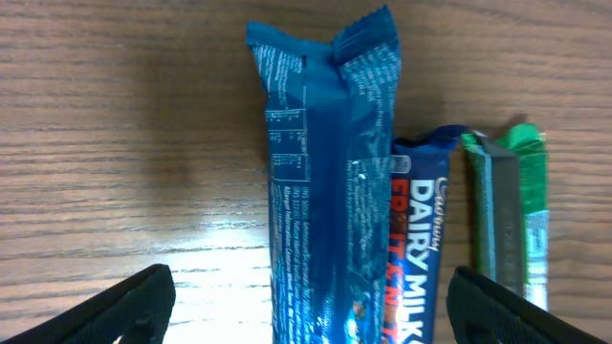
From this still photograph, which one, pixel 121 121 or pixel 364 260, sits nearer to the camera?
pixel 364 260

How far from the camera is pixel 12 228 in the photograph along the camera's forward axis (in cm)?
12.5

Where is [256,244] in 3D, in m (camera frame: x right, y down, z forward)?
(-0.023, 0.032, 0.140)

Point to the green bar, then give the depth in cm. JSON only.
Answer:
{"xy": [512, 220], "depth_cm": 13.7}

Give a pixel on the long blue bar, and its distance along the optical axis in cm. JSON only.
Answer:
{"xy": [325, 191], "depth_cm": 9.9}

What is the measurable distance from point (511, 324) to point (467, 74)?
0.116 metres

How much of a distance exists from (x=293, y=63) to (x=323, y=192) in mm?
45

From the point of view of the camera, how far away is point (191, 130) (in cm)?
13.0

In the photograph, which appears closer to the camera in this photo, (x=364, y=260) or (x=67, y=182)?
(x=364, y=260)

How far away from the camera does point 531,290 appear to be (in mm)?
140

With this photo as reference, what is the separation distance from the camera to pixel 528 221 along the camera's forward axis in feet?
0.448

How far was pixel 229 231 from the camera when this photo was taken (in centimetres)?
13.8

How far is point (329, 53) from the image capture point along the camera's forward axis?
112 millimetres

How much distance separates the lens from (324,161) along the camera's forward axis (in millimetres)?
99

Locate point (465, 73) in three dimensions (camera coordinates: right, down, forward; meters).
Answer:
(0.073, -0.047, 0.144)

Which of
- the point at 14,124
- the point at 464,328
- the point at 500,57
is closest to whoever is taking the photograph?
the point at 464,328

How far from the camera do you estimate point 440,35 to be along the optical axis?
14.0 centimetres

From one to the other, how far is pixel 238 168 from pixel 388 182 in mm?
64

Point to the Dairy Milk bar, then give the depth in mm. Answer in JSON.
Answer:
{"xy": [416, 258], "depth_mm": 131}

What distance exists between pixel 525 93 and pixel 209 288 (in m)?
0.176
